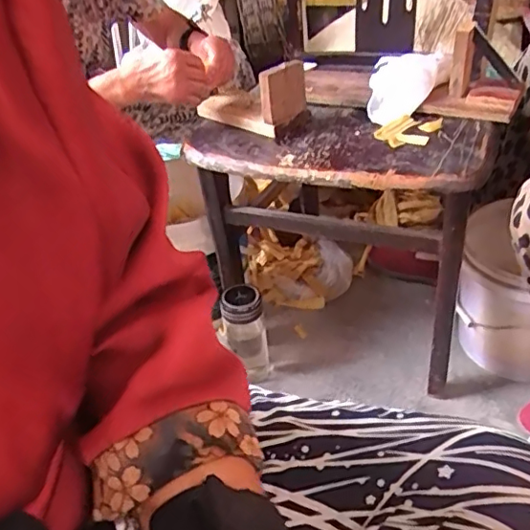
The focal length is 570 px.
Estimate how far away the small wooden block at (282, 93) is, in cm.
79.6
